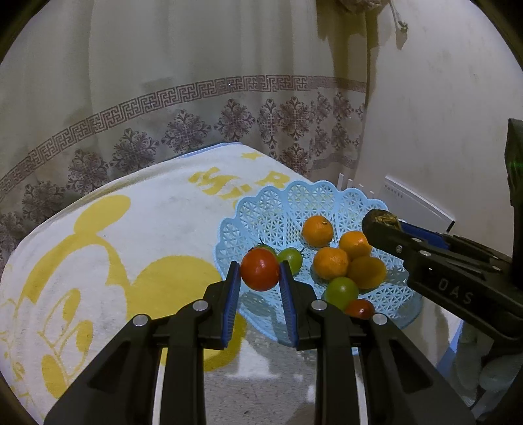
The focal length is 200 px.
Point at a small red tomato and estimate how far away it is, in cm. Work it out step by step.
Position in the image: (258, 267)
Edges: (259, 247), (259, 291)
Size in pixels = 291 - 247 = 44 px
True size ≈ 2.7 cm
Distance = focal length * true size / size in pixels = 200 * 2.7 / 44 = 12.3 cm
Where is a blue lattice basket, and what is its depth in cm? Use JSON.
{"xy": [273, 217], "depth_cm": 25.2}
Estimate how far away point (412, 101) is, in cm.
55.2
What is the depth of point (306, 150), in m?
0.659
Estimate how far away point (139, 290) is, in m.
0.206
